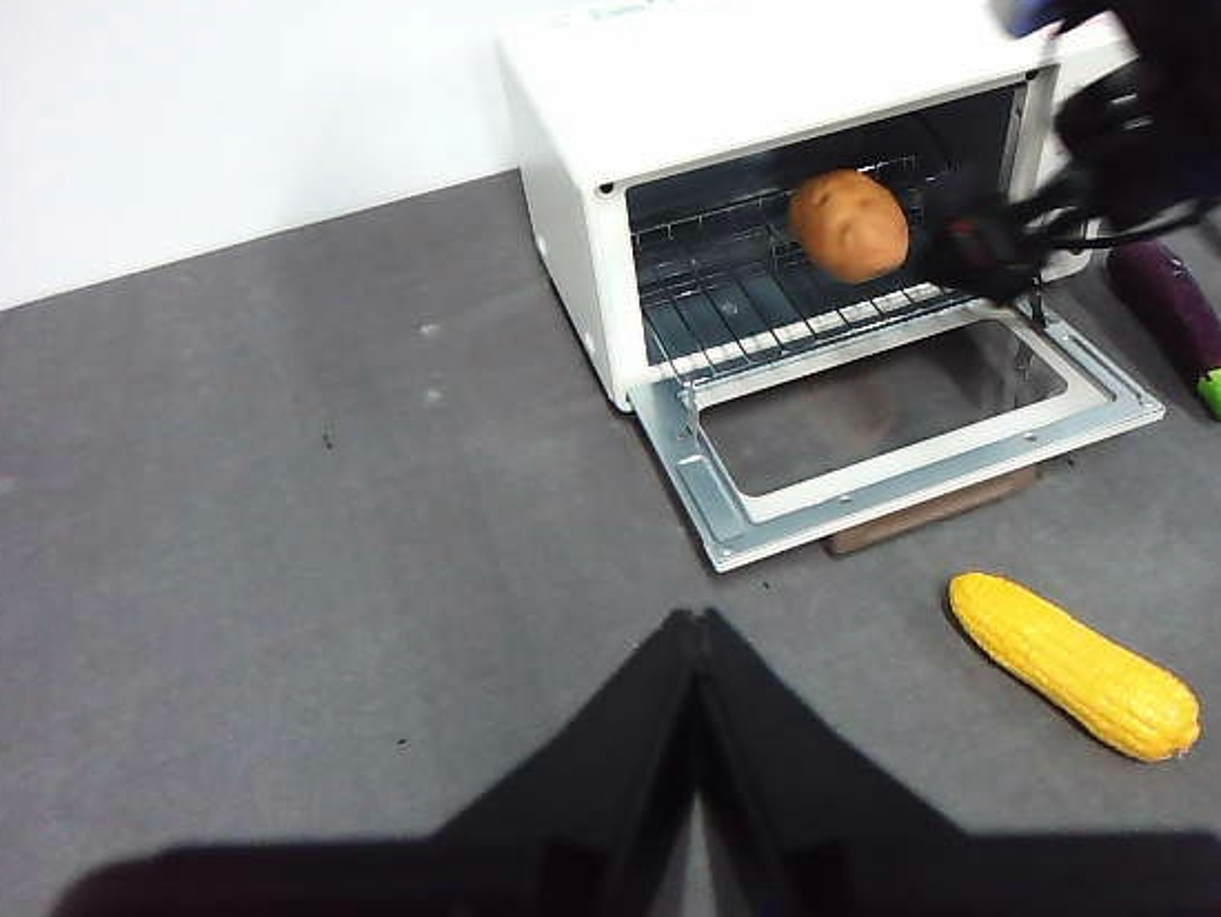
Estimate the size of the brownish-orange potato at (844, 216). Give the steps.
True size ≈ 7.4 cm
Edge pixels: (823, 173), (875, 276)
Apparent size = √((875 − 823)² + (276 − 173)²) = 115 px
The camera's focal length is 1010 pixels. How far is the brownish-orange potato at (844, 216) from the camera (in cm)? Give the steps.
Distance = focal length × true size / apparent size = 1010 × 7.4 / 115 = 65.0 cm
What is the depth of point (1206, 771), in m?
0.499
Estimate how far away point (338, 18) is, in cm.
77.9
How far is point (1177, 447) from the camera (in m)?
0.642
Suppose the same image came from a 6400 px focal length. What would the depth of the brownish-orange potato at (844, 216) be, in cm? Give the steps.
Distance = focal length × true size / apparent size = 6400 × 7.4 / 115 = 411.8 cm
